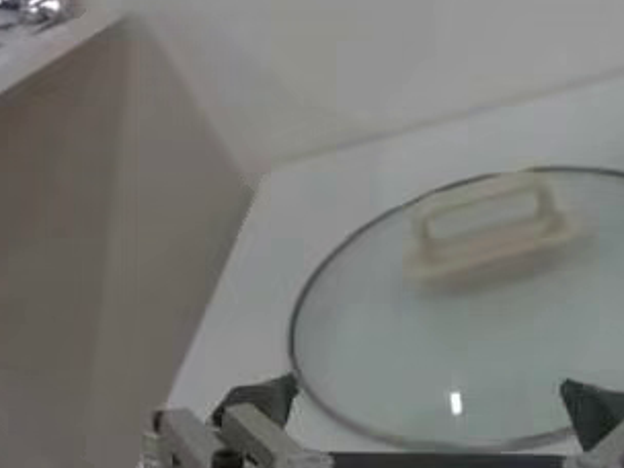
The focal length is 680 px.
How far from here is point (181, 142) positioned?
76.3 cm

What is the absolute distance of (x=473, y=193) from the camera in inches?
16.06

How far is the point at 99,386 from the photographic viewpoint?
3.172ft

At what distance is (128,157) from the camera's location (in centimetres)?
78.1

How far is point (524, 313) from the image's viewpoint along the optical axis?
1.299ft

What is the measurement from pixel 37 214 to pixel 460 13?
0.536 metres

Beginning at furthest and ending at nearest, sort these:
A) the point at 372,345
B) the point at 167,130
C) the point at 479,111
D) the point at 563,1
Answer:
the point at 167,130, the point at 479,111, the point at 563,1, the point at 372,345

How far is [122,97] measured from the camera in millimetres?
746

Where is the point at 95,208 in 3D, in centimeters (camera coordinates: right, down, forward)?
(-24.7, -3.0, 82.2)

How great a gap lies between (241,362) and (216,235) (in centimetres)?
36.8

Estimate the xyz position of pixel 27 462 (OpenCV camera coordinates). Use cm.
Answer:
(-41.3, 33.6, 106.1)

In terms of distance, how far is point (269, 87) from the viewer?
2.342 ft

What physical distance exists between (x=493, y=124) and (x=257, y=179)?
0.899ft

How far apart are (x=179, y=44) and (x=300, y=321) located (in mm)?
364

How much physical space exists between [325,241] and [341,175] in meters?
0.118

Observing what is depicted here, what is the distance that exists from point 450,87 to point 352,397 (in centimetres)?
39.8

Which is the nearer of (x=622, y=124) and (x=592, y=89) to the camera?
(x=622, y=124)

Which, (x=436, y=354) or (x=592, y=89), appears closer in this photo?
(x=436, y=354)

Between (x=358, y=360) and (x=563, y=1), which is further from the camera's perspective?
(x=563, y=1)

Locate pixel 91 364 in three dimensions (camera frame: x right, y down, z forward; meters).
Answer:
(-0.288, 0.173, 0.946)

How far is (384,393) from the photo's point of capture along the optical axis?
0.384 metres

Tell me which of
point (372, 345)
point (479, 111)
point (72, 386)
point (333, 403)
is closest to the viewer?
point (333, 403)

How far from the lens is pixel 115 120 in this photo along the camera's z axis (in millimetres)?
760
